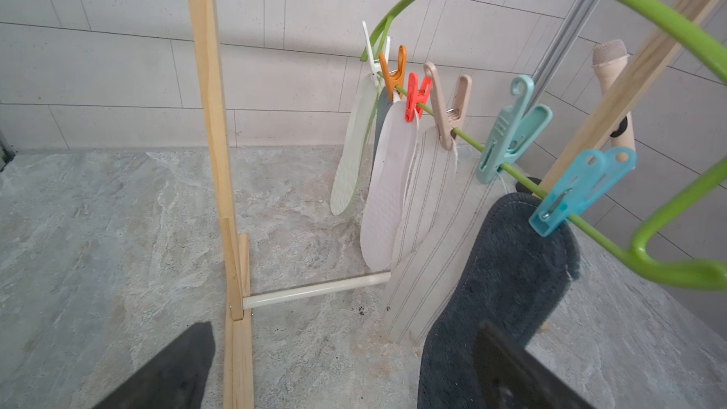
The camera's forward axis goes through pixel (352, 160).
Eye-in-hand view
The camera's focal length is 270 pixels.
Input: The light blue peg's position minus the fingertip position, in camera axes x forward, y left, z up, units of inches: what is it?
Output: 2.2, -5.1, 1.7
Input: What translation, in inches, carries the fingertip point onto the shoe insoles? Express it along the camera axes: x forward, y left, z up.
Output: 7.1, -3.4, 0.5
